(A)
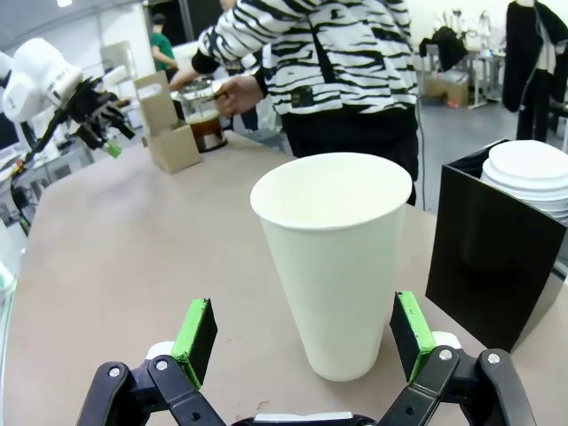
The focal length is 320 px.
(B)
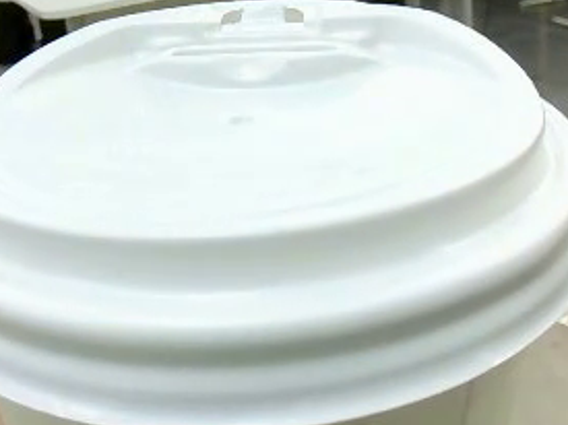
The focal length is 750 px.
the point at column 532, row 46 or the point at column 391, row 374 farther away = The point at column 532, row 46
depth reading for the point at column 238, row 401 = 66 mm
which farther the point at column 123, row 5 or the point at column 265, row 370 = The point at column 123, row 5
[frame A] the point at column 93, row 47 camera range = 4926 mm
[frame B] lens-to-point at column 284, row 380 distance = 66 mm
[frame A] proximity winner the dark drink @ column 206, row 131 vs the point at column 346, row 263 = The point at column 346, row 263
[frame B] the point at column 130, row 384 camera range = 67 mm
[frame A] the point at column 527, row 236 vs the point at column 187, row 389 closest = The point at column 187, row 389
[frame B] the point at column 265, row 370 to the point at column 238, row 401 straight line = 4 mm
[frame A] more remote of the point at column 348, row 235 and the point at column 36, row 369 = The point at column 36, row 369
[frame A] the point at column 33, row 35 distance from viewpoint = 4029 mm
